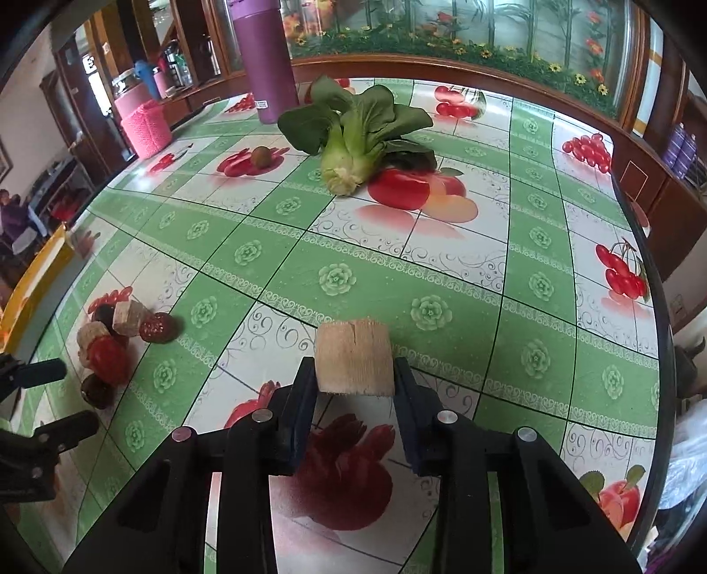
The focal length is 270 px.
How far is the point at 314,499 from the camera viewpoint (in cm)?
9.7

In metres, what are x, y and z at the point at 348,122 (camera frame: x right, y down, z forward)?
(-0.002, -0.136, 0.184)

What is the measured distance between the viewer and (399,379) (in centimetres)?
9.6

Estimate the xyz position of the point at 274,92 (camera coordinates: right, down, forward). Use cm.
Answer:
(-10.3, -27.3, 28.0)

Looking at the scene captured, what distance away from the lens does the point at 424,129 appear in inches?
10.43

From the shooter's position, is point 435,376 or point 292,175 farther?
point 292,175

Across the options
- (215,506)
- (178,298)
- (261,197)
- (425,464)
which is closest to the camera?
(425,464)

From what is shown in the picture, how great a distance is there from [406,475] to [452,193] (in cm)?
19.8

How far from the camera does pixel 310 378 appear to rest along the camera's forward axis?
0.094 meters

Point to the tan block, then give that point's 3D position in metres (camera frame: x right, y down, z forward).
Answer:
(354, 363), at (0.001, 0.025, 0.096)

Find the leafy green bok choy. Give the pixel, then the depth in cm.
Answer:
[354, 132], 18.5 cm

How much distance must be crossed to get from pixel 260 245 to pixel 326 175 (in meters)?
0.071

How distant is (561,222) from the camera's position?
0.572 ft

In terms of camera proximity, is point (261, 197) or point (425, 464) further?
point (261, 197)

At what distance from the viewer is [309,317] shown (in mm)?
149

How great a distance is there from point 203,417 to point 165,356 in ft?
0.167

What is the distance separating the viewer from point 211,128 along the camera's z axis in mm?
362

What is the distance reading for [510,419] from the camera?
0.353 feet

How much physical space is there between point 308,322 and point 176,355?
8.8cm
